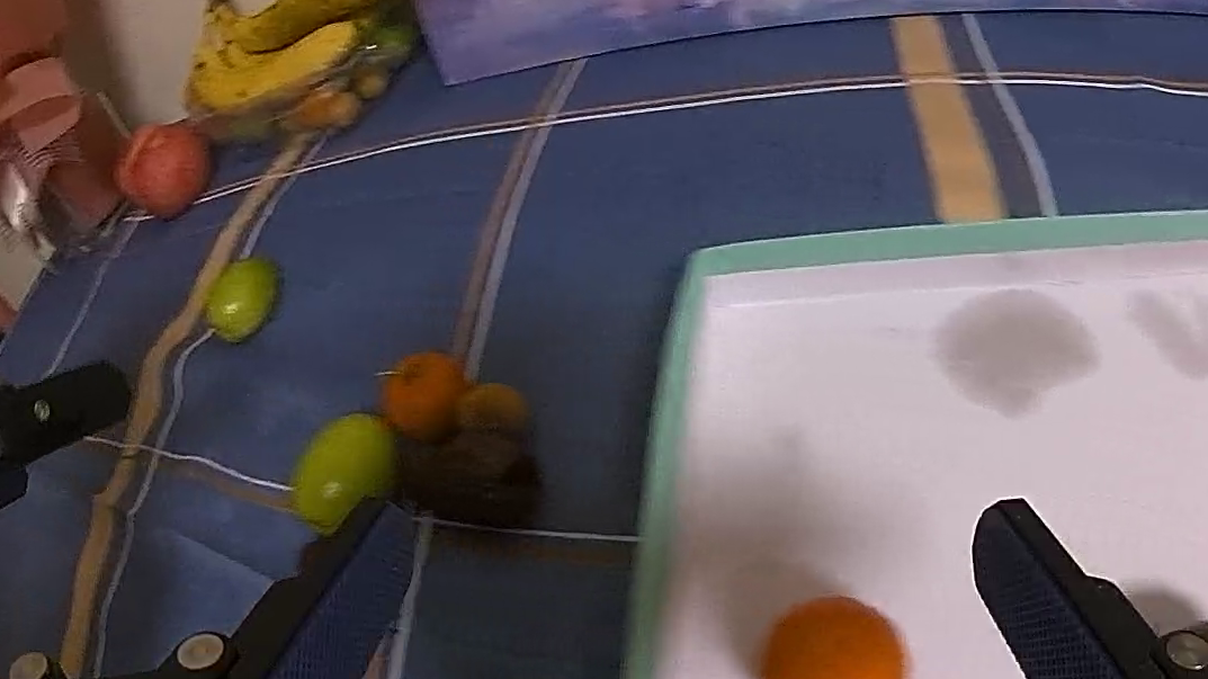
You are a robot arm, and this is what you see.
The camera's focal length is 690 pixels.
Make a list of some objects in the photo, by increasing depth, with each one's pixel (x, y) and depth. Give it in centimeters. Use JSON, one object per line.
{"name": "green fruit", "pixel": [351, 459], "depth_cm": 22.6}
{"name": "orange fruit", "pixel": [484, 405], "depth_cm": 23.8}
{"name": "orange fruit", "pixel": [421, 396], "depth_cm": 24.2}
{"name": "green fruit", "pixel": [241, 297], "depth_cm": 31.3}
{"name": "red apple", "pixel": [163, 169], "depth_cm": 41.9}
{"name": "yellow banana", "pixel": [223, 77], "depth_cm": 41.9}
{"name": "green fruit", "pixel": [394, 43], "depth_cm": 44.9}

